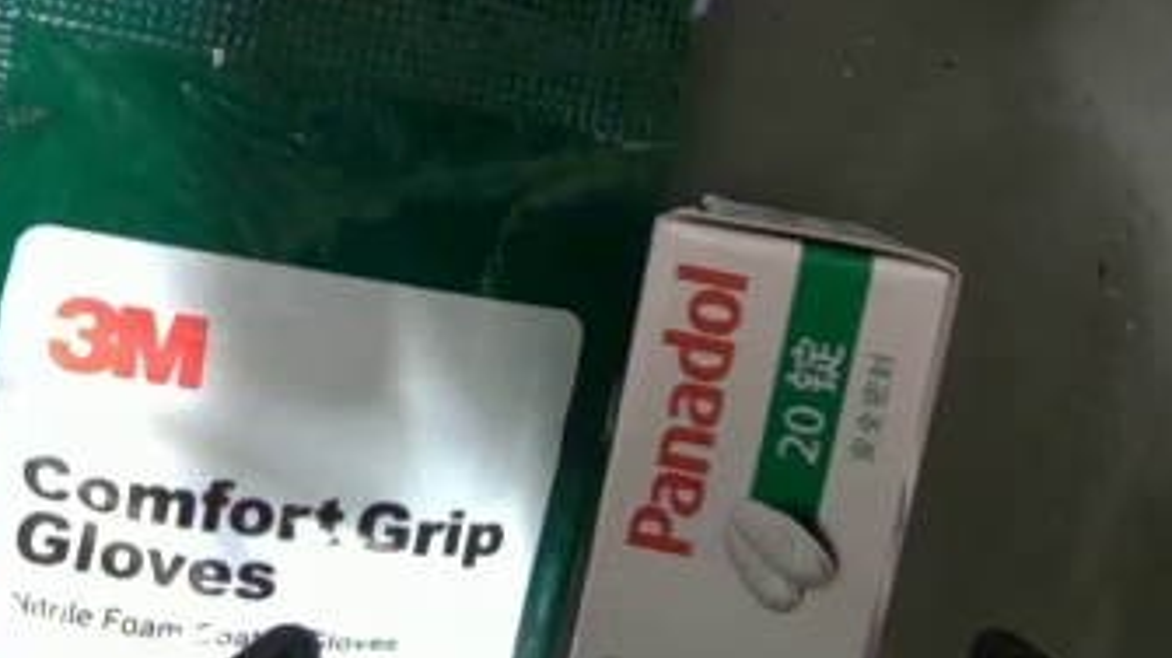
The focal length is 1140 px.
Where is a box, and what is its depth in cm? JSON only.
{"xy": [788, 341], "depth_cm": 8.8}
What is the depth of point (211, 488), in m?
0.12
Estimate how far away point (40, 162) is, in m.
0.12
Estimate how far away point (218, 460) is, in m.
0.12
